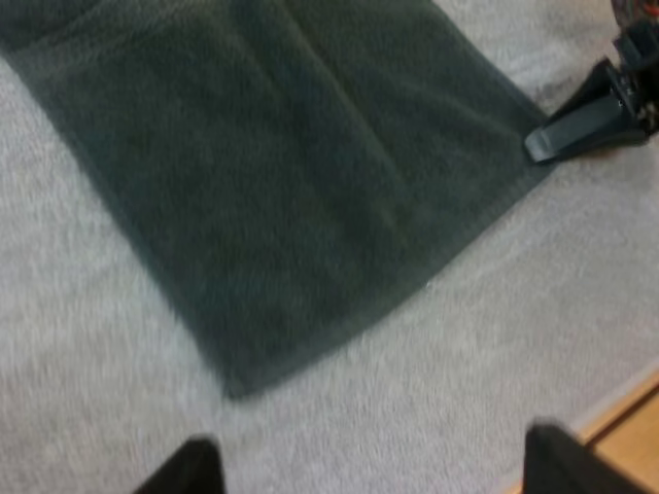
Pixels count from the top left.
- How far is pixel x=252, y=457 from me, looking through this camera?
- 266 mm.
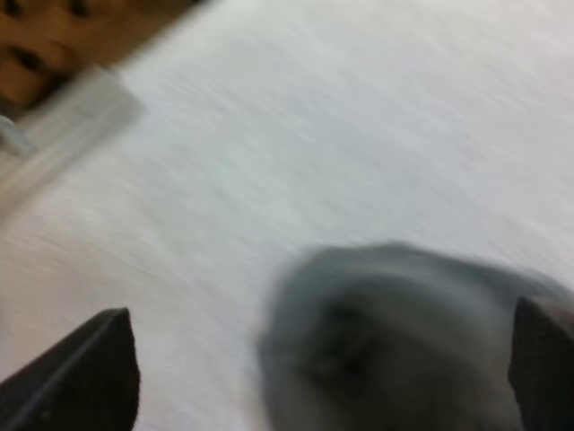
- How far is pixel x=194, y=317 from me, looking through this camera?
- 427 mm.
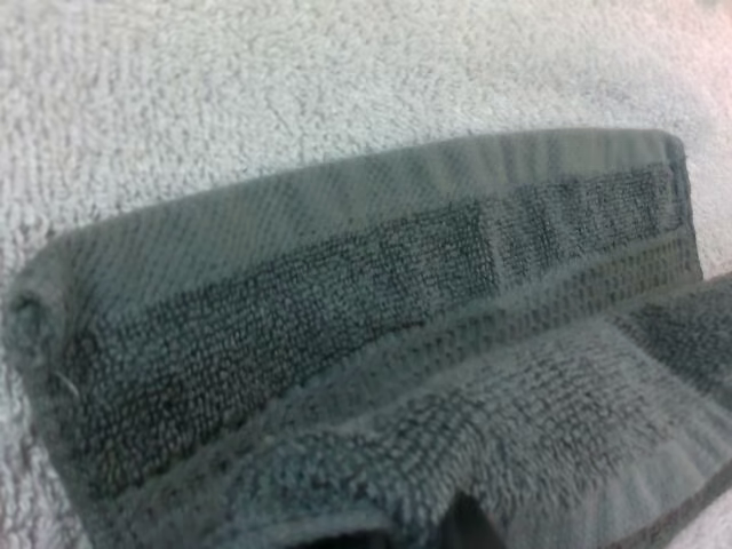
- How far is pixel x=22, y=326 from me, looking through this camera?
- 85 mm.
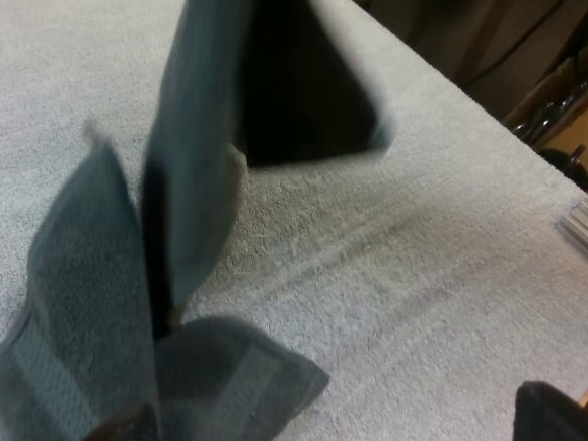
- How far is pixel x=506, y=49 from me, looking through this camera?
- 1386 mm.
